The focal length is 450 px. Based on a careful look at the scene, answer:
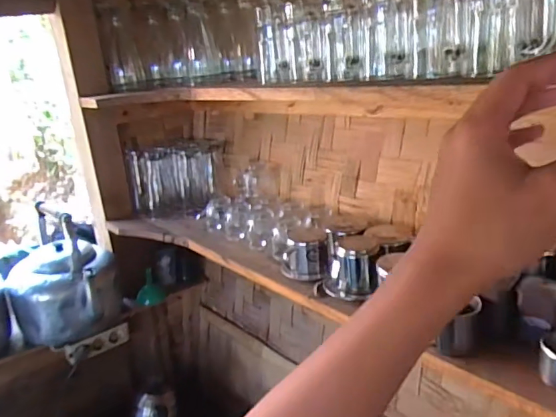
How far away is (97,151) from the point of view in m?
1.038

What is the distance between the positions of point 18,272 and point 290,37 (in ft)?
2.952

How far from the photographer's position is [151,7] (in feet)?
3.421

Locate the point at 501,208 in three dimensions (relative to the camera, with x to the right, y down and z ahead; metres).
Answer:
(0.115, 0.000, 0.240)

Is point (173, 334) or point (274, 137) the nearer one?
point (274, 137)

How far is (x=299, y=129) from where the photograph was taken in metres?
0.955

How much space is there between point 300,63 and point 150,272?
2.256 feet

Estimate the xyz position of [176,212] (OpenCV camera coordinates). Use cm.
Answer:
(-25.3, 1.1, 109.7)

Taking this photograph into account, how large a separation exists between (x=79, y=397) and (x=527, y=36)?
118.9cm

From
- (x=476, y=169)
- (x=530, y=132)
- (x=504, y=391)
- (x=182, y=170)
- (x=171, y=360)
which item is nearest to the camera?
(x=476, y=169)

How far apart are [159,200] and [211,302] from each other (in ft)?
1.214

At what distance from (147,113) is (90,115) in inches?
6.07

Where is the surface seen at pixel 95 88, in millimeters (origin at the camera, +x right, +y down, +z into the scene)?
(-417, -275, 994)

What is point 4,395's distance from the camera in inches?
39.07

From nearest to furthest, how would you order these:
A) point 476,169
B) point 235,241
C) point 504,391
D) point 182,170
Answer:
point 476,169, point 504,391, point 235,241, point 182,170

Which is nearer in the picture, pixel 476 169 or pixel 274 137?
pixel 476 169

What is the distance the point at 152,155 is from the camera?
1.022 metres

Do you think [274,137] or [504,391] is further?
[274,137]

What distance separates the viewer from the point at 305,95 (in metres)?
0.660

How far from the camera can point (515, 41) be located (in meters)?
0.532

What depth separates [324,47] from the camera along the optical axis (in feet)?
2.317

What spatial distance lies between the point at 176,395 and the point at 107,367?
230mm

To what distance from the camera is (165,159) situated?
1.035 m
